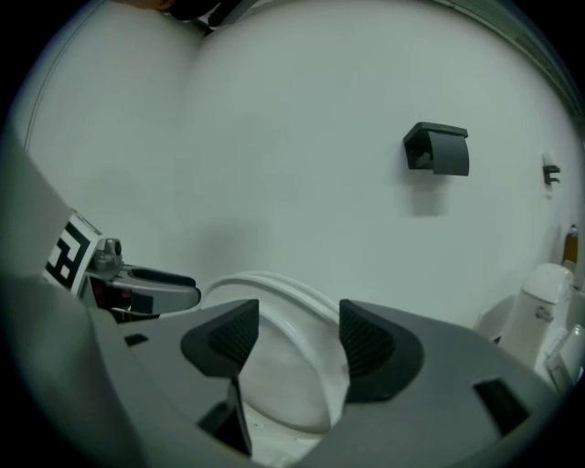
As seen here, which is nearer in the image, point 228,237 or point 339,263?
point 339,263

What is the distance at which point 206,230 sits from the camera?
55.2 centimetres

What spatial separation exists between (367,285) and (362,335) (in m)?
0.41

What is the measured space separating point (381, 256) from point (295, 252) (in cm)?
27.2

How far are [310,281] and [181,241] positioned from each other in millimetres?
708

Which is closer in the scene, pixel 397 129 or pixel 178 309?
pixel 178 309

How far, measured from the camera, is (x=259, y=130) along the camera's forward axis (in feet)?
1.37

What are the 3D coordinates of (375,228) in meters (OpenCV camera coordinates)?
(0.230, -0.011, 0.375)

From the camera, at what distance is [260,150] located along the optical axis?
42.8 centimetres

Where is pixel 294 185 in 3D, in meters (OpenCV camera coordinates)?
(-0.008, -0.149, 0.418)

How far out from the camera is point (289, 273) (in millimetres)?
470

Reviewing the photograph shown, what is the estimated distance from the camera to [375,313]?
2.66 inches

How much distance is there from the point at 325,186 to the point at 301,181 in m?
0.08

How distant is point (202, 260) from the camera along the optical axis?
0.59 meters

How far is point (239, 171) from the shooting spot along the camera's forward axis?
462mm

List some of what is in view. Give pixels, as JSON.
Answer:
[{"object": "dark paper holder", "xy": [439, 147]}]

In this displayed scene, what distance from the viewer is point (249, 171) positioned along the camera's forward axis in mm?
451

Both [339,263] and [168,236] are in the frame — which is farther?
[168,236]
